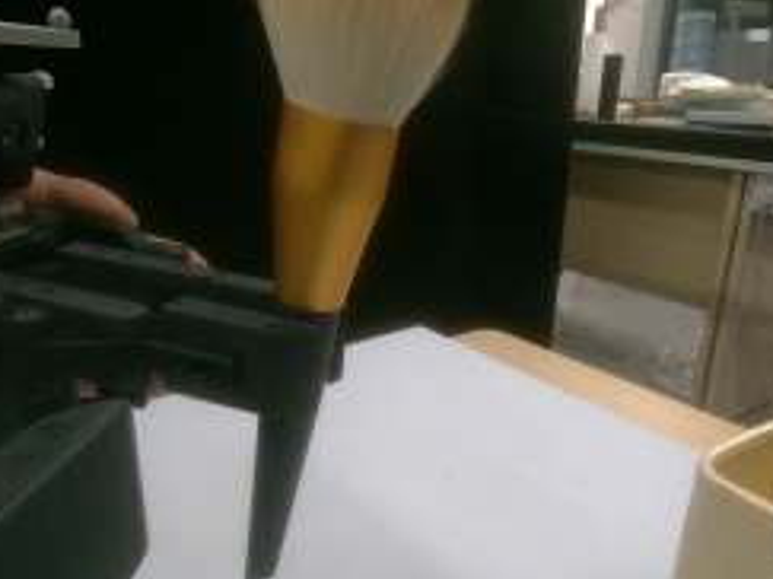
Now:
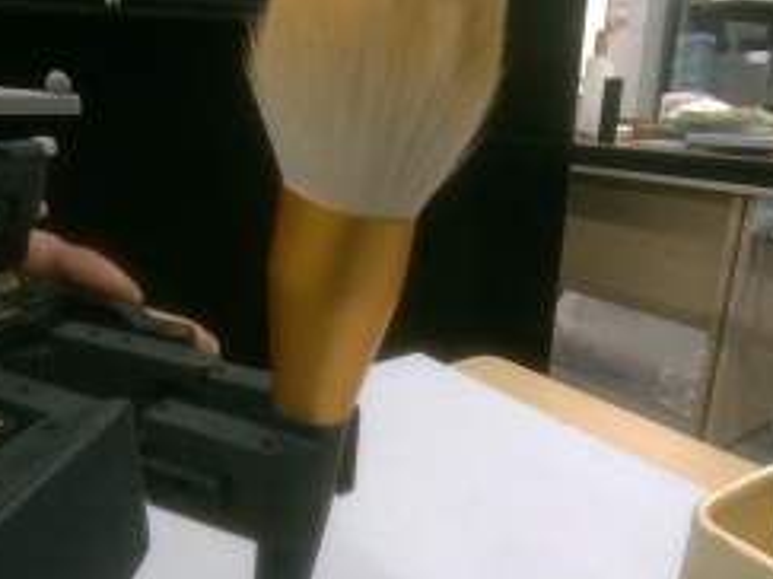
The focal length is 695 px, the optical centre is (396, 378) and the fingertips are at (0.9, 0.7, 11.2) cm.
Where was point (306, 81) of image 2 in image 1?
[313, 6]
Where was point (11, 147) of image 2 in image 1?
[16, 78]
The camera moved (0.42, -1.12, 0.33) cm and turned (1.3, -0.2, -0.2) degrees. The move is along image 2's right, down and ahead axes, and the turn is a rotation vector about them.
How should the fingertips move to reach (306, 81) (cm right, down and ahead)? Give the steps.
Match in image 1: (313, 6)
Lens distortion: small
With the camera's turn undone = (313, 6) rotated by (-1.3, 0.2, 0.2) degrees = (318, 26)
Disparity in y = 26 - 81 = -55 px
Pixels from centre = 26 - 378 = -352 px
Depth = (focal length * move down - pixels from centre * move ahead) / disparity = (695 * (-1.12) - (-352) * 0.33) / (-55) = (-778.4 - (-116.16)) / (-55) = -662.24 / (-55) = 12.0 cm
Right of the camera = (x - centre x) * depth / focal length = (306 - 396) * 12.0 / 695 = -1.6 cm
Down from the camera = (y - centre y) * depth / focal length = (81 - 378) * 12.0 / 695 = -5.1 cm
Offset = (right, down, depth) - fingertips = (-1.6, -5.1, 12.0) - (0.9, 0.7, 11.2) = (-2.5, -5.8, 0.8) cm
Between the fingers? no
